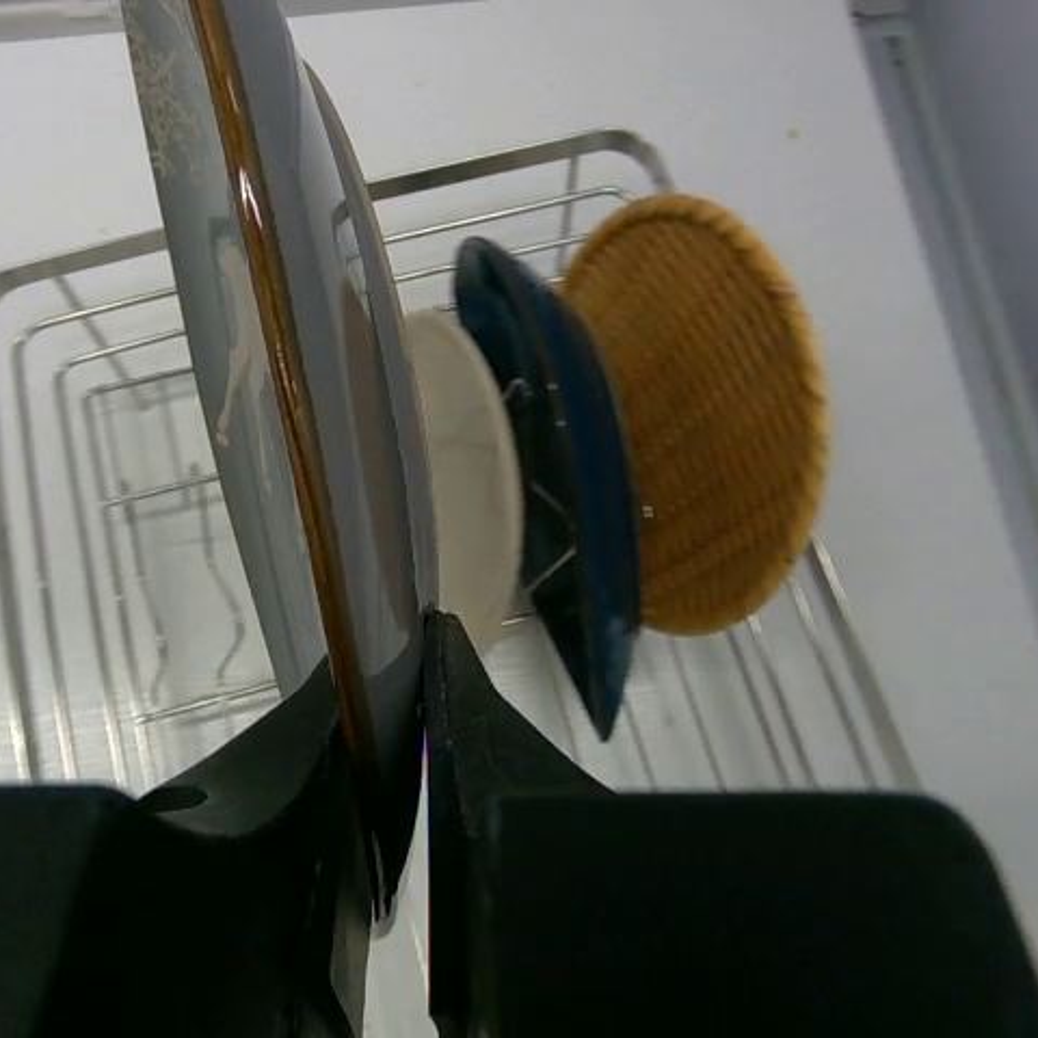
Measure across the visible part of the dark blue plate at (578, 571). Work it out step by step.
Physical span ≈ 17.6 cm
Edges: (512, 255), (620, 700)
Span in pixels = sqrt((620 - 512)^2 + (700 - 255)^2) = 458 px
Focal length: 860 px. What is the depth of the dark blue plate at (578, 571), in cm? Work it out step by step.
Depth = focal length * physical span / span in pixels = 860 * 17.6 / 458 = 33.0 cm
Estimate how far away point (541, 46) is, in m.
0.532
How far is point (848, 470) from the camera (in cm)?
45.0
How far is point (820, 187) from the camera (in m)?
0.500
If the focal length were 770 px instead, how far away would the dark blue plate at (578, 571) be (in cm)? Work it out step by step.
Depth = focal length * physical span / span in pixels = 770 * 17.6 / 458 = 29.6 cm
